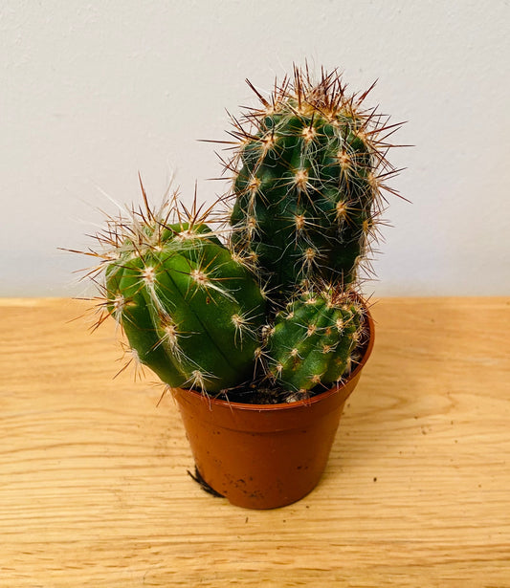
distance camera the terracotta pot near x=264, y=442
Options: 0.47m | 0.13m | 0.25m
0.25m

